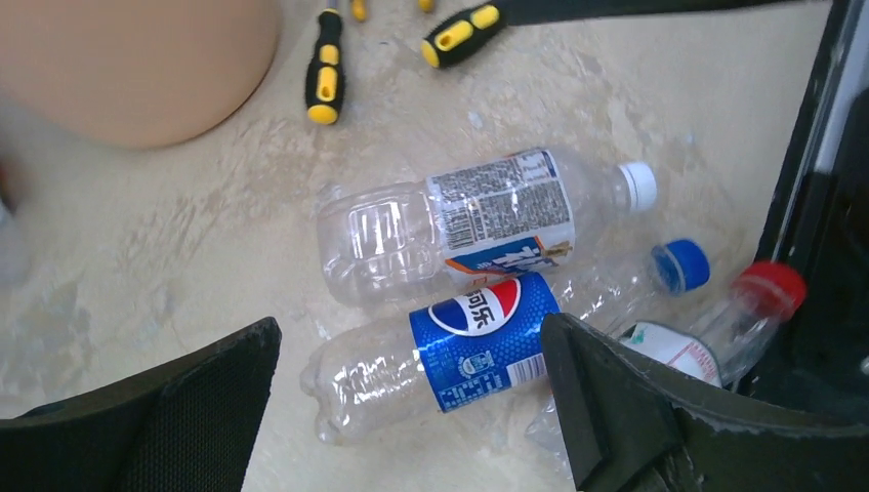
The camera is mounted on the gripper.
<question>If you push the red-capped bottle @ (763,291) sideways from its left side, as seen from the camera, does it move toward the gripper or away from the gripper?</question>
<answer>away from the gripper</answer>
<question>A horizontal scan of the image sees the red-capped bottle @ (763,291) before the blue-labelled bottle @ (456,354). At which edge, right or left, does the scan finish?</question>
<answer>left</answer>
